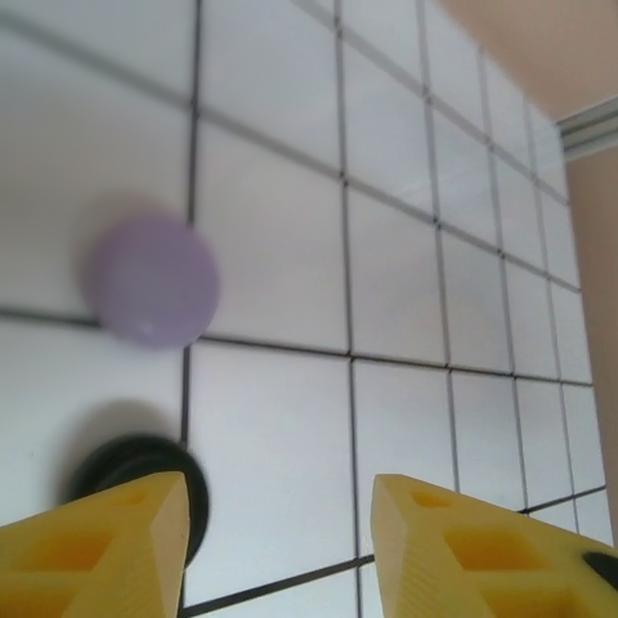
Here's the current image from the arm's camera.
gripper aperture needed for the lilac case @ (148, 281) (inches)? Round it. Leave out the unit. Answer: 2
